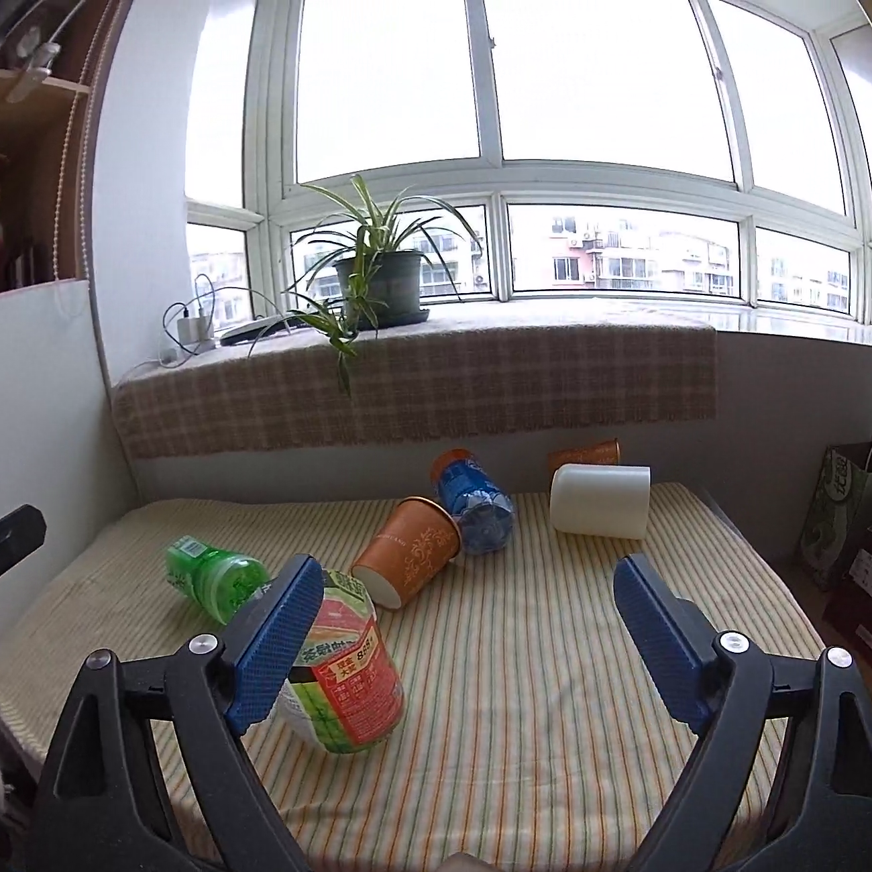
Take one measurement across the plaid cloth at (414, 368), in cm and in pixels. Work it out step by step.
Actual size ~ 14.2 cm
Edges: (411, 326), (420, 440)
Size in pixels = sqrt((420 - 411)**2 + (440 - 326)**2) = 114 px
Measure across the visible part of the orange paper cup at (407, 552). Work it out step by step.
Actual size ~ 5.9 cm
Edges: (382, 527), (431, 577)
Size in pixels = sqrt((431 - 382)**2 + (577 - 527)**2) = 70 px
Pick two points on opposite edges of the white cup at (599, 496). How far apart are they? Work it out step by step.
Actual size ~ 6.9 cm
Edges: (597, 535), (602, 465)
Size in pixels = sqrt((602 - 597)**2 + (535 - 465)**2) = 70 px
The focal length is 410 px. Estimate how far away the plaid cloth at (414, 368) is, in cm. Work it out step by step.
Depth = focal length * actual size / size in pixels = 410 * 14.2 / 114 = 51.1 cm
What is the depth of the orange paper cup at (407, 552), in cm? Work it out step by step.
Depth = focal length * actual size / size in pixels = 410 * 5.9 / 70 = 34.6 cm
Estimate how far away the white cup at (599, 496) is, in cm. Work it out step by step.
Depth = focal length * actual size / size in pixels = 410 * 6.9 / 70 = 40.4 cm
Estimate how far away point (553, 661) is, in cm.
26.4
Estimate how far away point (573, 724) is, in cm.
21.2
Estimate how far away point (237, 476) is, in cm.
54.3
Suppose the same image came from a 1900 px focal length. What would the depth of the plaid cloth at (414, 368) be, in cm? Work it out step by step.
Depth = focal length * actual size / size in pixels = 1900 * 14.2 / 114 = 236.7 cm
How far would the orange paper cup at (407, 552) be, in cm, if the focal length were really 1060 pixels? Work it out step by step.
Depth = focal length * actual size / size in pixels = 1060 * 5.9 / 70 = 89.3 cm
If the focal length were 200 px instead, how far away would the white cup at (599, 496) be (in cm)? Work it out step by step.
Depth = focal length * actual size / size in pixels = 200 * 6.9 / 70 = 19.7 cm
